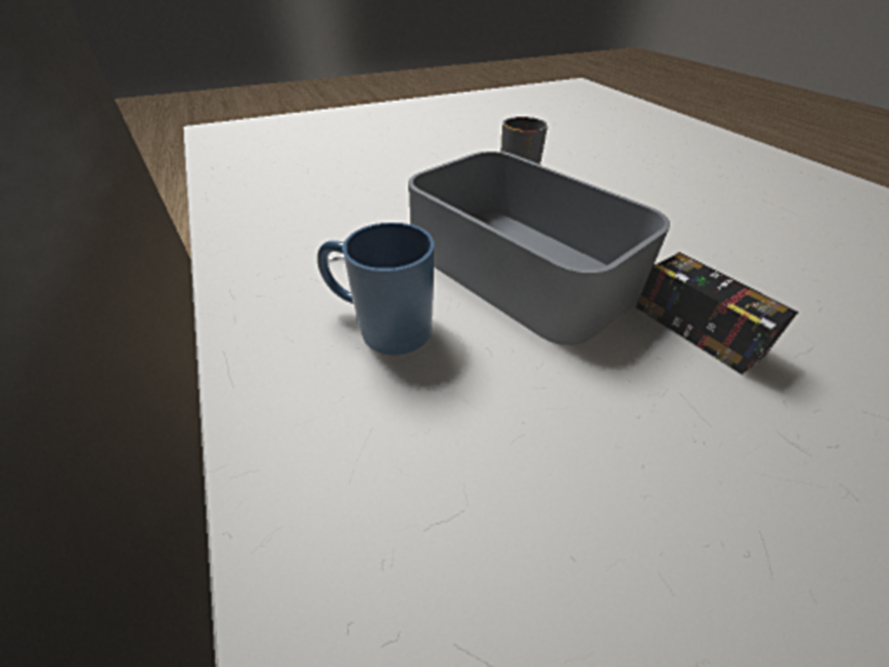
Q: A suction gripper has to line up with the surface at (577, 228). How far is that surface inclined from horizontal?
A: 90 deg
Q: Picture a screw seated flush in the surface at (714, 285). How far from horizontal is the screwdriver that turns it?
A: 89 deg
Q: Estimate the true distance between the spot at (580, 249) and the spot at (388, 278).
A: 26.7 centimeters
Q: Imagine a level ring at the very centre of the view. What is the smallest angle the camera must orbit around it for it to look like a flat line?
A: 43 deg
